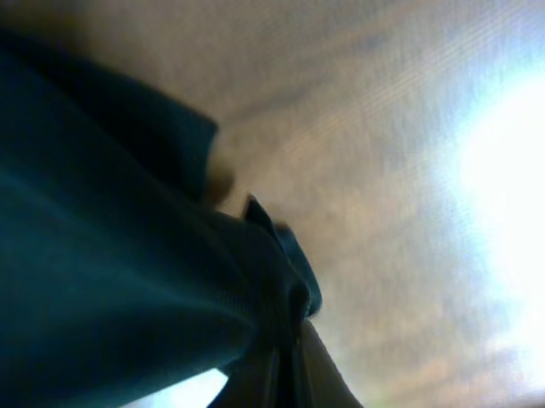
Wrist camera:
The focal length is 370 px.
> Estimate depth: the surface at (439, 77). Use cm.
19.4 centimetres
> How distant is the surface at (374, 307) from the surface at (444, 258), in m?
0.062 metres
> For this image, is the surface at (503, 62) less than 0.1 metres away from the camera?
no
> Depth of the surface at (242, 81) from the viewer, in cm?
20.9 centimetres
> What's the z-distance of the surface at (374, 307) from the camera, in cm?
26.6 centimetres
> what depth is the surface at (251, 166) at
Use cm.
23.1 centimetres
